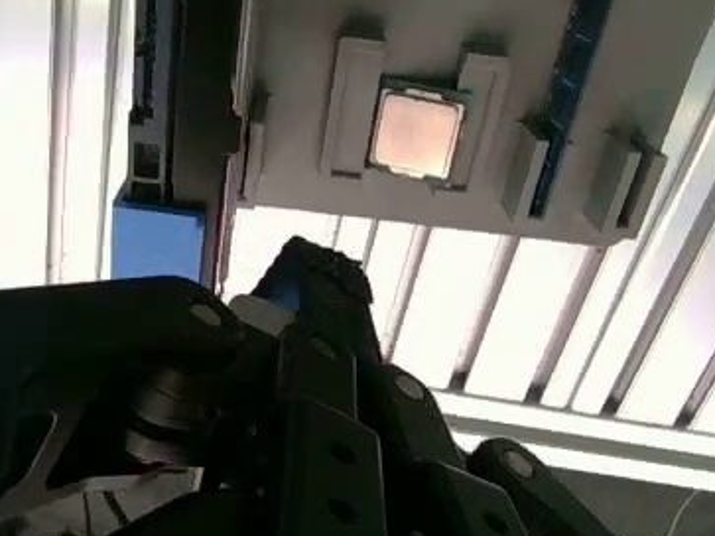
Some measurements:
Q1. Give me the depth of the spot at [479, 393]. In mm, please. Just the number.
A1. 397

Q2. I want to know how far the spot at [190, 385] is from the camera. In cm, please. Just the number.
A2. 10.4

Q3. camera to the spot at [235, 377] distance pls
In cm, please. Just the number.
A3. 10.9

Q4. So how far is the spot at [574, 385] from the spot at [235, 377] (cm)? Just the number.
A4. 31.8

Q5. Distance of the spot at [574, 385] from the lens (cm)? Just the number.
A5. 39.9

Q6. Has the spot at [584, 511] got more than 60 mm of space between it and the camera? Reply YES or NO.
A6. YES

